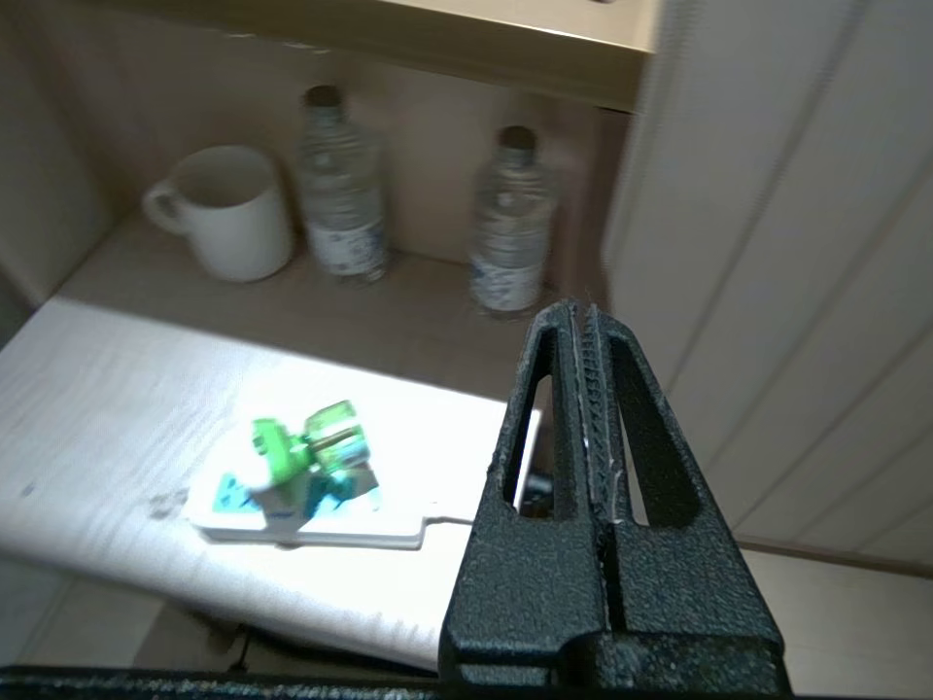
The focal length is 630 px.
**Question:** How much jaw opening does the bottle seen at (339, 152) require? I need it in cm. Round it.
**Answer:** 7 cm

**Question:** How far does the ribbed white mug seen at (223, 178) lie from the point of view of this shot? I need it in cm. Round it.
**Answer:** 63 cm

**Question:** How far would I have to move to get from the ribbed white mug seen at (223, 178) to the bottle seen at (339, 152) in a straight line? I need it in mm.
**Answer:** 171 mm

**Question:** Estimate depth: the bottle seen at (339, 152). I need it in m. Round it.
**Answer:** 0.54 m

